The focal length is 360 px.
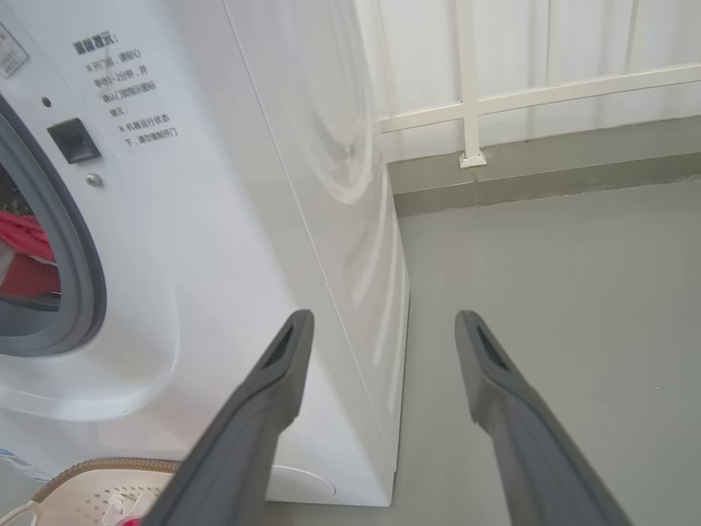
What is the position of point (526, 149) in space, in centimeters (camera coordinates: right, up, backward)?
(55.7, 35.9, -112.6)

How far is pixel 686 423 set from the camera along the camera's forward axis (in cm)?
42.5

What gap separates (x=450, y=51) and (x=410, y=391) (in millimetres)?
957

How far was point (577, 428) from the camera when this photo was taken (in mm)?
460

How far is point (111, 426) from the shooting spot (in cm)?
38.5

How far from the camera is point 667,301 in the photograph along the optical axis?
1.969ft

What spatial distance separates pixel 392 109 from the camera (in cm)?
116.1

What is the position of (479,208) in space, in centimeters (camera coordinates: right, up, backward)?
(38.0, 15.9, -105.1)

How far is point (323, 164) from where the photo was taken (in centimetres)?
32.3

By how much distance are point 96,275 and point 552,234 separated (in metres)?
0.894

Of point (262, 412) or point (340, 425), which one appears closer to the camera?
point (262, 412)

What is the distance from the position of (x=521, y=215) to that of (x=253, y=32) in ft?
2.955

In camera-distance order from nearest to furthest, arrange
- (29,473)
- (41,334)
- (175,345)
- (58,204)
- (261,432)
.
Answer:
(261,432), (58,204), (175,345), (41,334), (29,473)

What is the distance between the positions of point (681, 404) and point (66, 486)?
0.829m

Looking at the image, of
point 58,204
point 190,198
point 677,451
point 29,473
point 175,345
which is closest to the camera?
point 190,198

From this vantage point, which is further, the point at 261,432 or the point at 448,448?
the point at 448,448

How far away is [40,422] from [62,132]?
0.382 m

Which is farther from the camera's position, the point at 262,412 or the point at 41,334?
the point at 41,334

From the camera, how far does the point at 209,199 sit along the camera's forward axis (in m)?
0.204

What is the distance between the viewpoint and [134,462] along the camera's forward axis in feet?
1.387

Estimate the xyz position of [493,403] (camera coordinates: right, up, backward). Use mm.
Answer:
(32, -32, -77)

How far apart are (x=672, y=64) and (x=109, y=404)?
143.3 cm

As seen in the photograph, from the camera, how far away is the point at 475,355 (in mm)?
86
